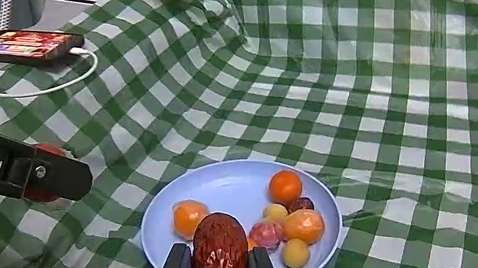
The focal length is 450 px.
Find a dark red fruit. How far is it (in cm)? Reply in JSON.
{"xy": [219, 259], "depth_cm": 12.8}
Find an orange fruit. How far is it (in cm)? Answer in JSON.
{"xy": [302, 225], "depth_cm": 41.7}
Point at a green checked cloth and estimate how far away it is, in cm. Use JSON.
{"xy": [455, 25], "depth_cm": 62.7}
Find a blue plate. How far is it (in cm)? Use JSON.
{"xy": [232, 187], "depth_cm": 50.7}
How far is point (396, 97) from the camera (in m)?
0.634
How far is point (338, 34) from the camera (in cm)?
70.5
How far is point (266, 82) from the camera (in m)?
0.712
